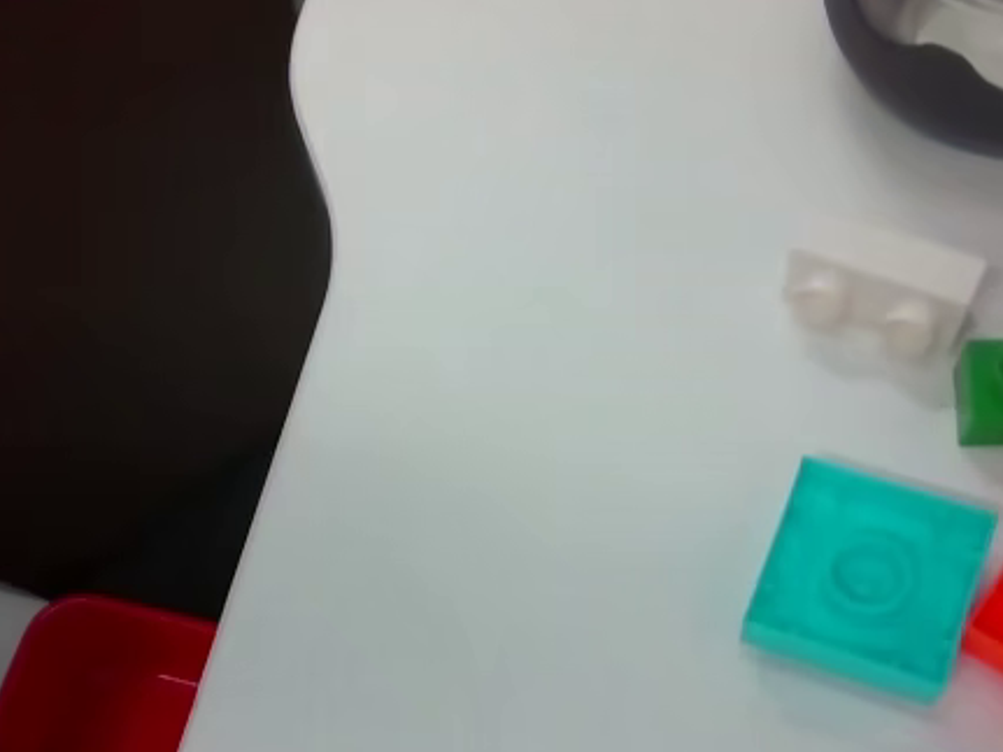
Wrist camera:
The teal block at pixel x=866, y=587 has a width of 3.1 cm.
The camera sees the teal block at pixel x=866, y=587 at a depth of 22.2 cm.
